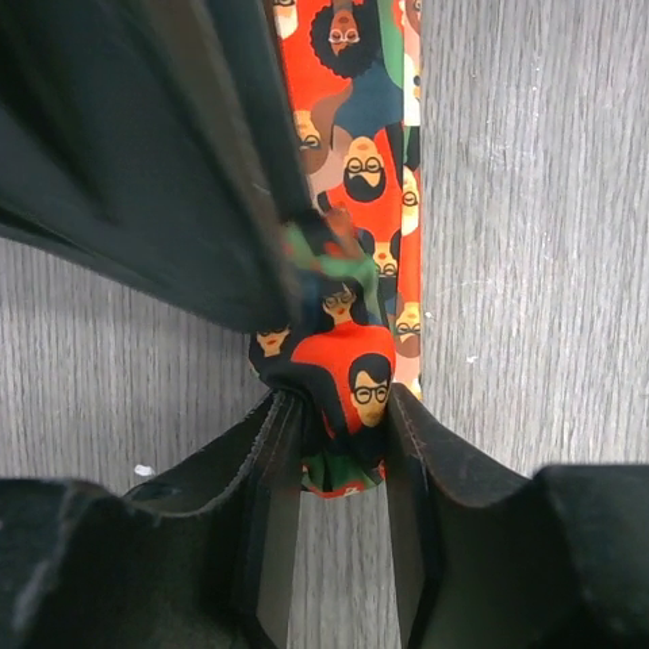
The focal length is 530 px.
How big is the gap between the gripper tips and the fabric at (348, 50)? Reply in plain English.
The fingertips are 0.090 m from the fabric.

